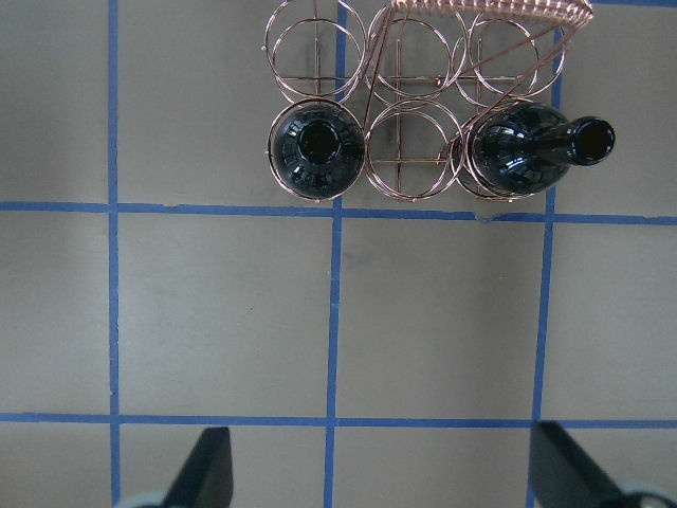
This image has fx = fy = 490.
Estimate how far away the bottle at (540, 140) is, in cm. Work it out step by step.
Actual size ≈ 6.5 cm
Edge pixels: (524, 103), (557, 181)
Apparent size = √((557 − 524)² + (181 − 103)²) = 85 px
Distance = focal length × actual size ÷ apparent size = 490 × 6.5 ÷ 85 = 37.5 cm
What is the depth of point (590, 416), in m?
0.567
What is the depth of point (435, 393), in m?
0.559
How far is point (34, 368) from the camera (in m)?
0.544
